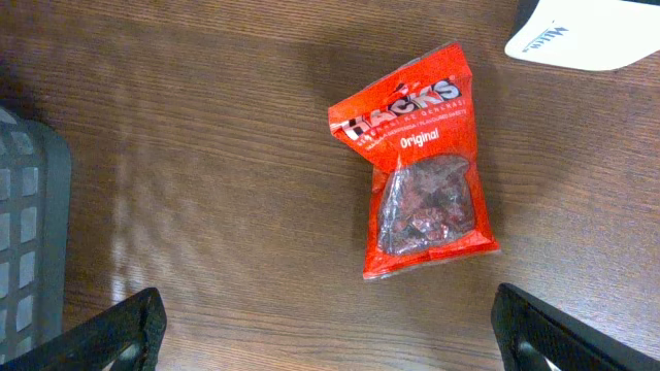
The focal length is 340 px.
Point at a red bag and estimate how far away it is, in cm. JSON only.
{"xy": [404, 122], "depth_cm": 22.1}
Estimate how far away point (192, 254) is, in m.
0.30
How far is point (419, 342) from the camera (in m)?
0.30
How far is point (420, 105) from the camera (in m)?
0.23
